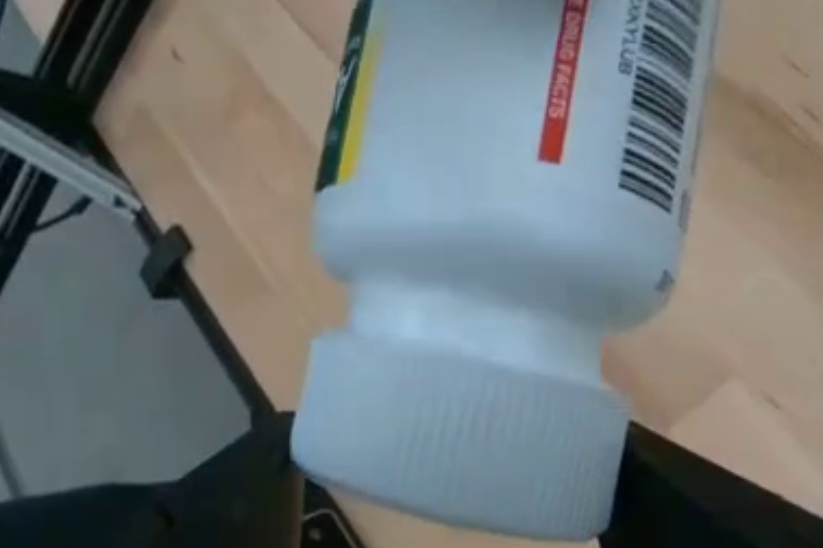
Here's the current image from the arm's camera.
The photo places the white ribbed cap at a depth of 81 millimetres.
